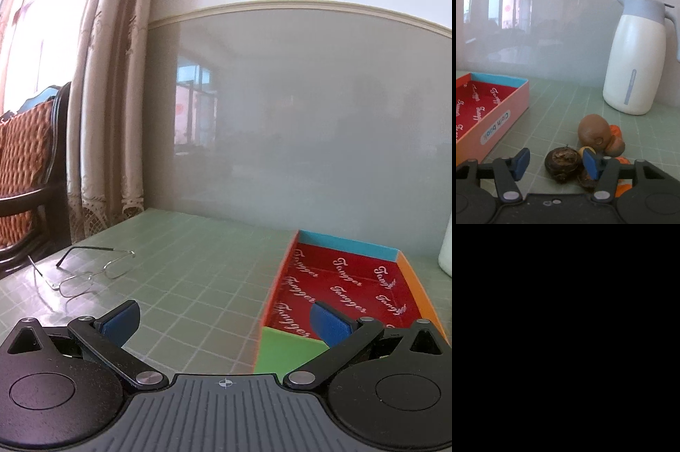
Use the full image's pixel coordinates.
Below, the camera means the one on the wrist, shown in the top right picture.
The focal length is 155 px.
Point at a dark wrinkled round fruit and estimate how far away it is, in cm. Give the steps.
Pixel: (564, 163)
Edge pixels: (547, 172), (579, 154)
Apparent span = sqrt((579 - 547)^2 + (172 - 154)^2) = 37 px
Real span ≈ 4.3 cm
Depth = focal length * real span / apparent span = 155 * 4.3 / 37 = 18.0 cm
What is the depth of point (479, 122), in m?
0.168
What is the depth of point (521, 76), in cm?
50.2
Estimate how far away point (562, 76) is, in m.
0.456
